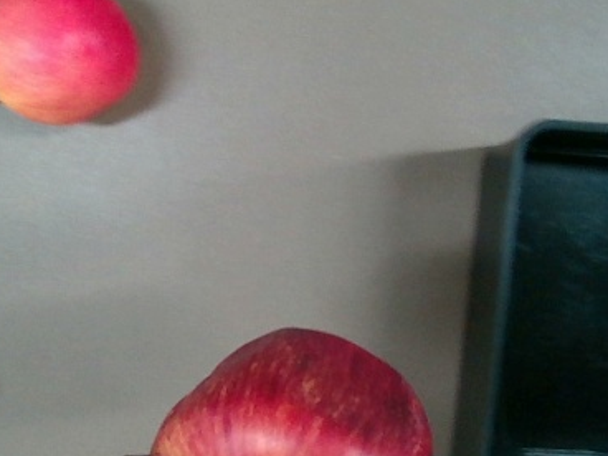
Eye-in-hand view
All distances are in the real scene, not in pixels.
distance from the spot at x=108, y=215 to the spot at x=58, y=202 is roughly 3 cm
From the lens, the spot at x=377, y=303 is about 38 cm away.
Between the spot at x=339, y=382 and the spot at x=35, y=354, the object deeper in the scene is the spot at x=35, y=354.
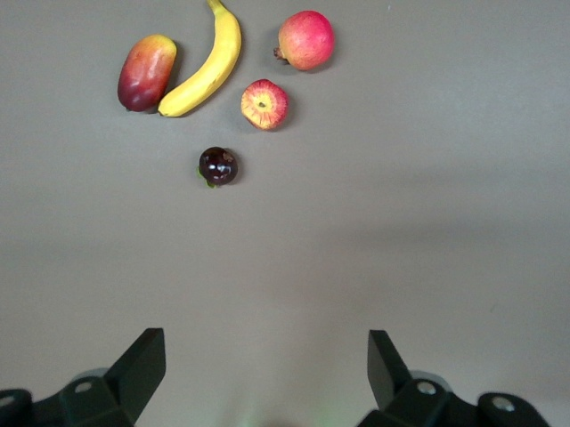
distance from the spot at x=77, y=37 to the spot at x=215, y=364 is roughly 61 cm
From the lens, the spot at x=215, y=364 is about 65 cm away.
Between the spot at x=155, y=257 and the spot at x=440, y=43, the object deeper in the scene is the spot at x=155, y=257.
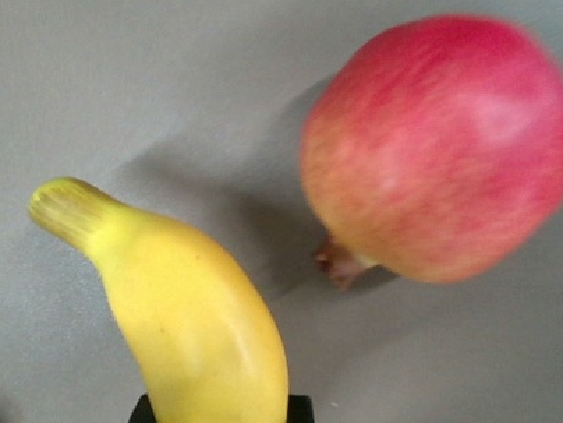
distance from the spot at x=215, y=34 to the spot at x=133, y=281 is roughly 10 cm
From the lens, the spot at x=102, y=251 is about 14 cm away.
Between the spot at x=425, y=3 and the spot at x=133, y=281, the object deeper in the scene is the spot at x=425, y=3.
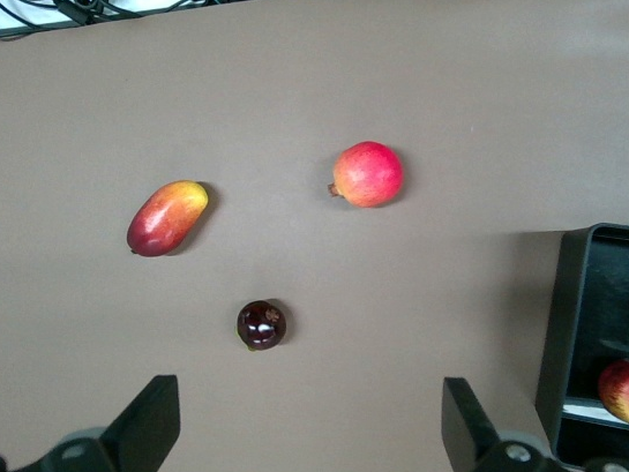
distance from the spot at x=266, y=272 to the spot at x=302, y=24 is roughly 32 cm
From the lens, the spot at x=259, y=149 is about 59 cm away.
